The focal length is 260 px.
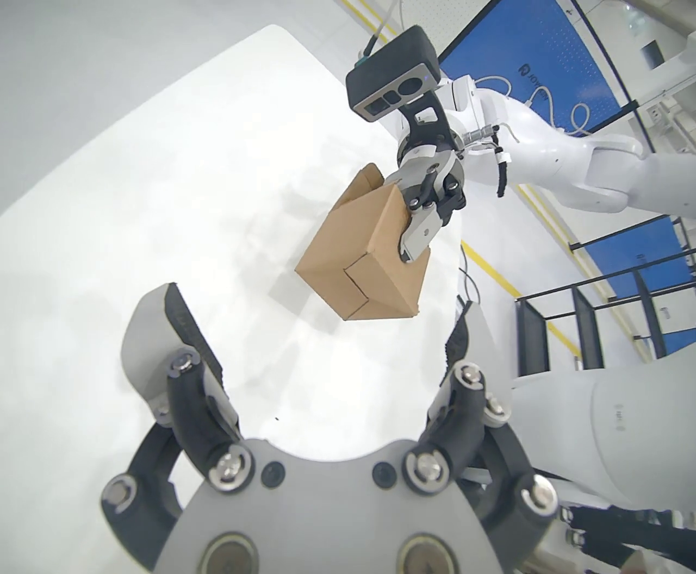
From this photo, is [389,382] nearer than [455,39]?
Yes

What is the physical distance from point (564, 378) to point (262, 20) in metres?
2.166

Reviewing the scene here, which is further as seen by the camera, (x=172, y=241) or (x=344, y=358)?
(x=344, y=358)

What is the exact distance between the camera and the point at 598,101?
2044 millimetres

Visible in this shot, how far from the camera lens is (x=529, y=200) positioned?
289.6 centimetres

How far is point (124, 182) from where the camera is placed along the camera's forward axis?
0.254m

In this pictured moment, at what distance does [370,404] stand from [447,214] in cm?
25.6

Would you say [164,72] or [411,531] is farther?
[164,72]

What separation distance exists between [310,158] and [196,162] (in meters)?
0.179

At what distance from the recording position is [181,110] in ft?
1.022

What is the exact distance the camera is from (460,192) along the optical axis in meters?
0.213

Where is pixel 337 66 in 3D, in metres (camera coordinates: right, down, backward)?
(0.030, -1.524, -1.696)

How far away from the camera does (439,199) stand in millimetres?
220

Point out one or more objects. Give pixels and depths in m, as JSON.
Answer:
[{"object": "carton", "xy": [362, 256], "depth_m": 0.178}]

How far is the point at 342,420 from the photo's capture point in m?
0.316

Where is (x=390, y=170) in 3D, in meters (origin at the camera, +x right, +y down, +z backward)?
(0.119, -0.251, -0.537)

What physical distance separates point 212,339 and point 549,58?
327.4 centimetres

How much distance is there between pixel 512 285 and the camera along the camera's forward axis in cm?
205.9
